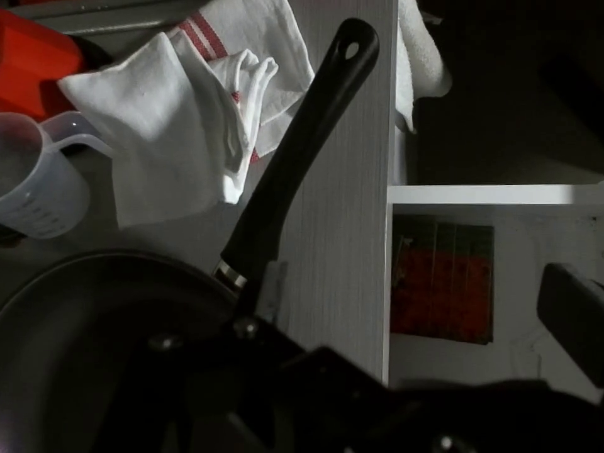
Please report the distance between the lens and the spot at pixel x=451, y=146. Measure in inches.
about 48.5 in
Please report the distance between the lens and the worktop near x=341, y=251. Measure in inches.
about 13.8 in
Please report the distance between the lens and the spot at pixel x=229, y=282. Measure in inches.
about 13.2 in
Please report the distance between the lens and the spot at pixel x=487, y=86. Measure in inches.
about 47.8 in
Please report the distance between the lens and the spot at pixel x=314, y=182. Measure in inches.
about 14.4 in
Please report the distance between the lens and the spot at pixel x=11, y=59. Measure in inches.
about 14.0 in
